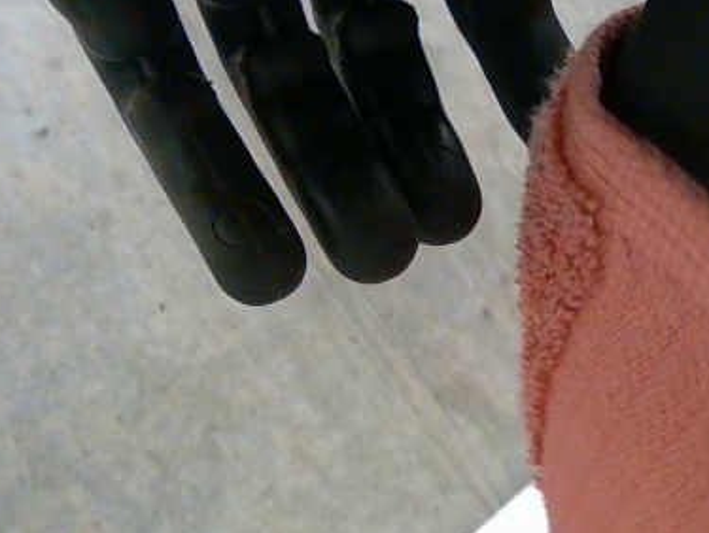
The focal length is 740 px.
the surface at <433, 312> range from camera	27.1 in
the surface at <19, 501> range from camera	23.1 in
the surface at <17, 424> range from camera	23.5 in
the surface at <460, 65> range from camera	29.3 in
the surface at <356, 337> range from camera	26.2 in
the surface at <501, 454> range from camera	26.5 in
